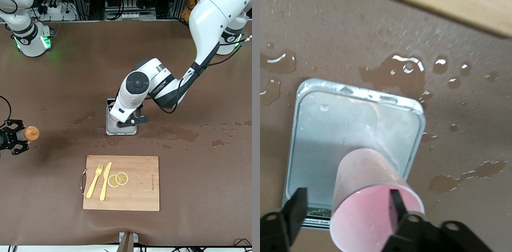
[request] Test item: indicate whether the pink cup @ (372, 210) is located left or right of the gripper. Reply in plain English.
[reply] I'd say right.
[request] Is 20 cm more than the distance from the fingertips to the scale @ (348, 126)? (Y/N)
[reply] Y
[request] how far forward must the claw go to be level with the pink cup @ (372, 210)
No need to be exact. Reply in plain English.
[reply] Approx. 2 cm.
